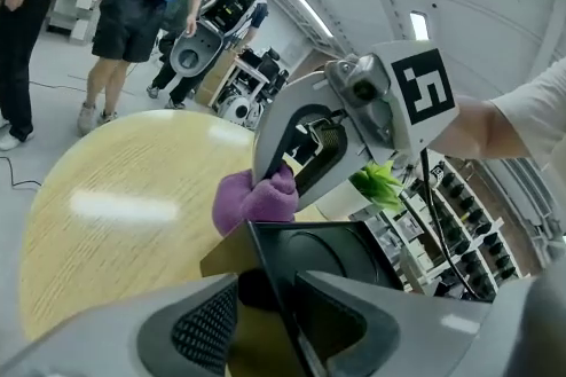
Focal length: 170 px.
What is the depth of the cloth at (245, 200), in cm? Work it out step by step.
Actual span ~ 7.4 cm
Opposite edges: (212, 208), (296, 190)
Span in the image = sqrt((296 - 212)**2 + (208 - 190)**2) = 86 px
Depth = focal length * actual span / span in the image = 170 * 7.4 / 86 = 14.6 cm
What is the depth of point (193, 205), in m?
0.20
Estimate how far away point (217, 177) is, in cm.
26.3
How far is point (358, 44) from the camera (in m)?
3.31
